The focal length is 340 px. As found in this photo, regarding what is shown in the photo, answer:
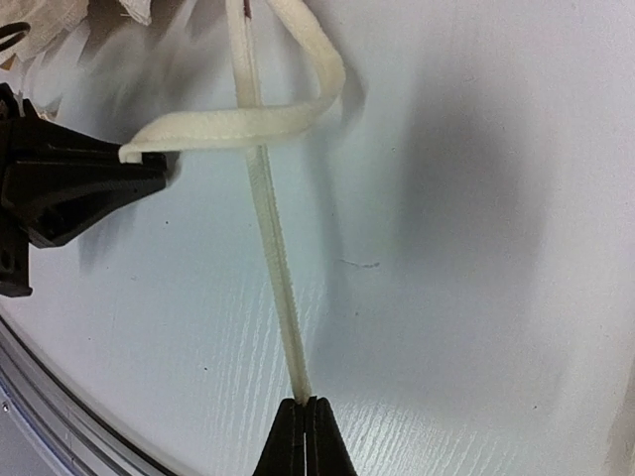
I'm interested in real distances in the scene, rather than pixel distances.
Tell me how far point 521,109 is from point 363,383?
12.8cm

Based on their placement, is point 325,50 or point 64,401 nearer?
point 325,50

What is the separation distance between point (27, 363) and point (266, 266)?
25.6 cm

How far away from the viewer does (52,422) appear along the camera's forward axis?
0.189 meters

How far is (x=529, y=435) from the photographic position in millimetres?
101

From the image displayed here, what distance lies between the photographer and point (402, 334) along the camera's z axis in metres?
0.124

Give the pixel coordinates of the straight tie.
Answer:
(270,238)

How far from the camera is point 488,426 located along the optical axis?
108 millimetres

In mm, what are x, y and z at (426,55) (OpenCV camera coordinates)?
(50, -79, 127)

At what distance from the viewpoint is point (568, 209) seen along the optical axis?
105mm

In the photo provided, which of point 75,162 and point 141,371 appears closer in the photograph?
point 75,162

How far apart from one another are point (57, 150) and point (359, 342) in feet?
0.513

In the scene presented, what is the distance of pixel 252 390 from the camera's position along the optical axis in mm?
143

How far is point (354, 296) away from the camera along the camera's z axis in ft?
0.430

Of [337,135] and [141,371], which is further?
[141,371]

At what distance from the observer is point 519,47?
0.370 feet

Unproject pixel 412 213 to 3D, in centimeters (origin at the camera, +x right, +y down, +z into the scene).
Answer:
(3.9, -0.9, 12.6)

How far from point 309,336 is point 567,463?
5.08 inches
